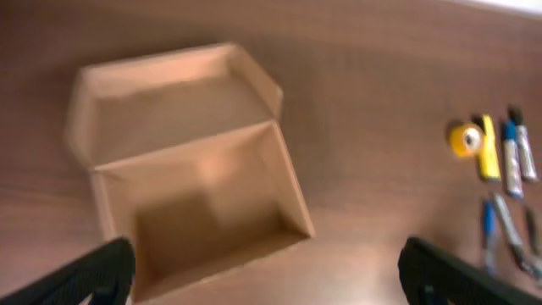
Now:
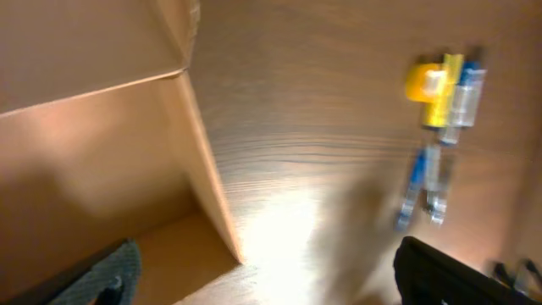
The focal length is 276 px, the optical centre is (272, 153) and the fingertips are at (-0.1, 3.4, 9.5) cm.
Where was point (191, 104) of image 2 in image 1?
[283, 147]
